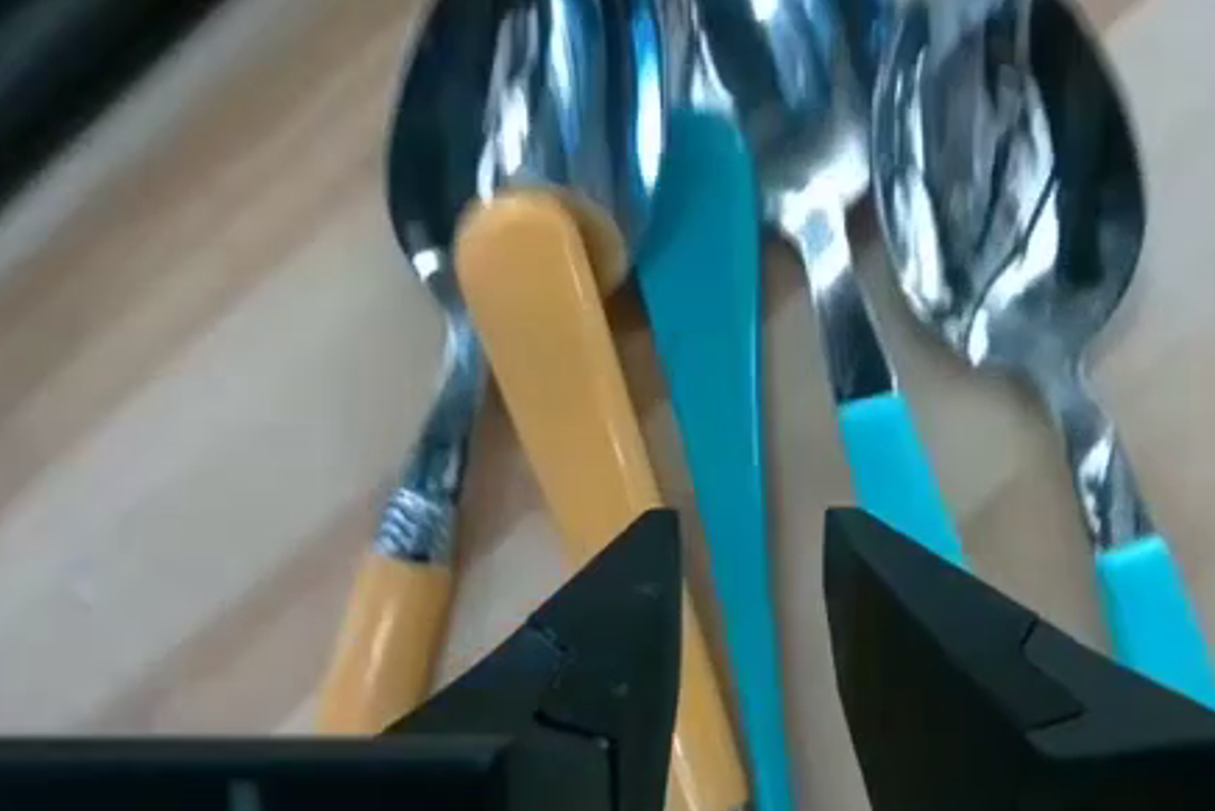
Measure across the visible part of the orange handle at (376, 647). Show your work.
Actual size ≈ 1.5 cm
Edge pixels: (339, 637), (433, 663)
Size in the image = √((433 − 339)² + (663 − 637)²) = 98 px
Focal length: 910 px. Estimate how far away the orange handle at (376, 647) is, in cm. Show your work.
Distance from the camera = focal length × actual size ÷ size in the image = 910 × 1.5 ÷ 98 = 13.9 cm
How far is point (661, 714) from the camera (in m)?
0.082
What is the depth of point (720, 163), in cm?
12.8
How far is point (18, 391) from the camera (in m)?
0.145
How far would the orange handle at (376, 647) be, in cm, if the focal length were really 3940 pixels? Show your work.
Distance from the camera = focal length × actual size ÷ size in the image = 3940 × 1.5 ÷ 98 = 60.3 cm
